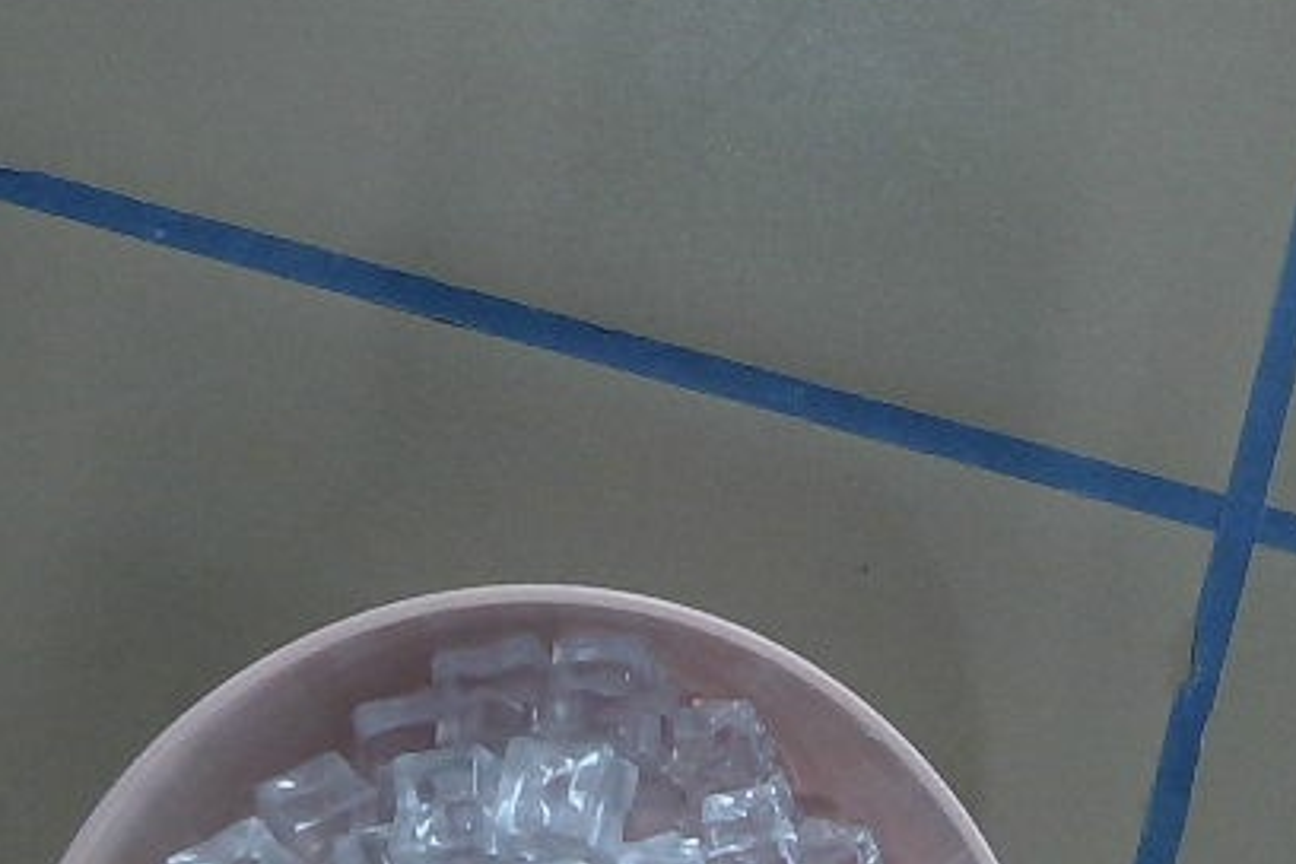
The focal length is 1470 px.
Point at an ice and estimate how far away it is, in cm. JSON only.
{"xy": [319, 802], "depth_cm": 33.2}
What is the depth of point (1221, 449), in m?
0.382
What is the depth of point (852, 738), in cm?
29.3
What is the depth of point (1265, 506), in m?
0.381
